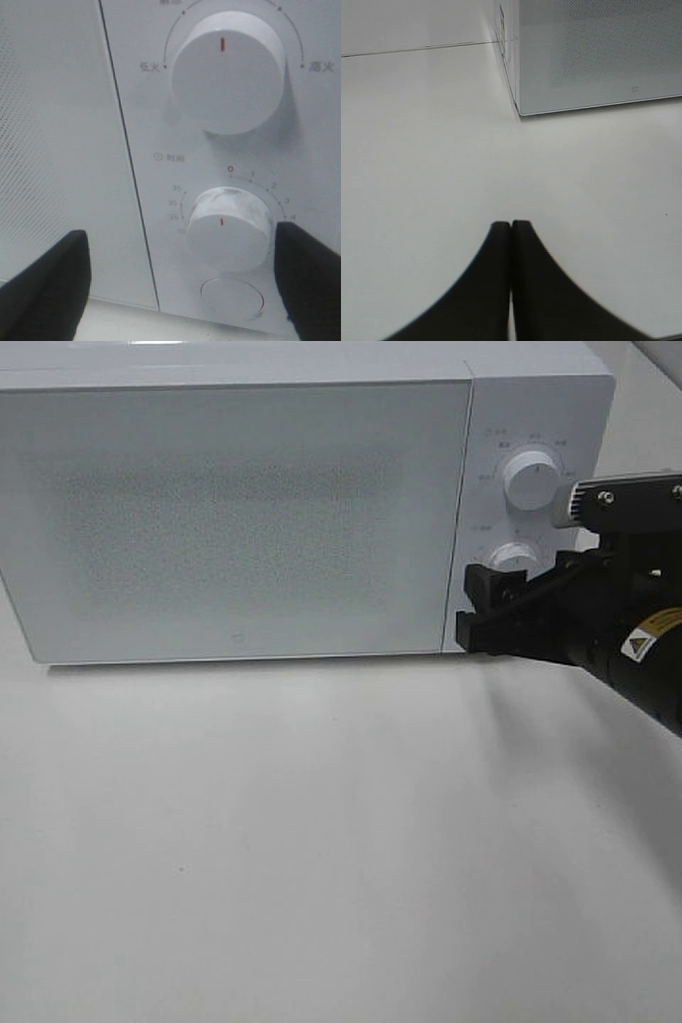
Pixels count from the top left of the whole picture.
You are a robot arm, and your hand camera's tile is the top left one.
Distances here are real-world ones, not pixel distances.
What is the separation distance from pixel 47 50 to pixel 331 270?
0.12 metres

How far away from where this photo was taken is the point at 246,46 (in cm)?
10.2

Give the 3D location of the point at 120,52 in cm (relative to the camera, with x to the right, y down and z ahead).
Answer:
(-1.8, -4.3, 12.9)

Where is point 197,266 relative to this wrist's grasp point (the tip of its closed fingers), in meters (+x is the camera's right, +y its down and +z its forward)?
(0.007, 0.016, 0.073)

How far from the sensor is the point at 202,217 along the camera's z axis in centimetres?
14.6

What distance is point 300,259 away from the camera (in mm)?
101

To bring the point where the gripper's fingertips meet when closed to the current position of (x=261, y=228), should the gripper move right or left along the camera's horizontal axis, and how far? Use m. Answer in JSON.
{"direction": "right", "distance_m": 0.029}

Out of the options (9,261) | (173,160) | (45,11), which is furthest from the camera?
(9,261)

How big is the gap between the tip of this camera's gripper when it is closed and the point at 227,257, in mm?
42

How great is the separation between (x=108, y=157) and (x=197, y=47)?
2.90 inches

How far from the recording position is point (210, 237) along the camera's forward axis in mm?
151

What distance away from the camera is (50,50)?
0.14 metres

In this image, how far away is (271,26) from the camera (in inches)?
4.33

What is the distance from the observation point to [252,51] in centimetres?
10.2

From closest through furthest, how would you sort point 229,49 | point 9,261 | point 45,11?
point 229,49, point 45,11, point 9,261

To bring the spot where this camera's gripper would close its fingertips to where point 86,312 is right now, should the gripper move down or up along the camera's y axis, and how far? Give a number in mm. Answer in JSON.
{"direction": "down", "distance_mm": 61}

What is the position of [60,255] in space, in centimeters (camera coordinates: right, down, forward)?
(-3.0, 2.3, 9.8)

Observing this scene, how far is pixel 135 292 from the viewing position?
220 millimetres

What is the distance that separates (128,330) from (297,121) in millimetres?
178

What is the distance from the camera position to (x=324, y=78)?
0.381 feet

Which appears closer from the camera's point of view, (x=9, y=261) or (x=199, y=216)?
(x=199, y=216)

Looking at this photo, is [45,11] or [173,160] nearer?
[45,11]

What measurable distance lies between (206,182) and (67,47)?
7.8 cm

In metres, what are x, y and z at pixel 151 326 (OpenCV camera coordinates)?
(-0.012, 0.101, 0.237)

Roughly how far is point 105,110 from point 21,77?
3.7 cm

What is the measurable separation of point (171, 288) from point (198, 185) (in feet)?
0.26

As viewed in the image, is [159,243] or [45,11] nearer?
[45,11]
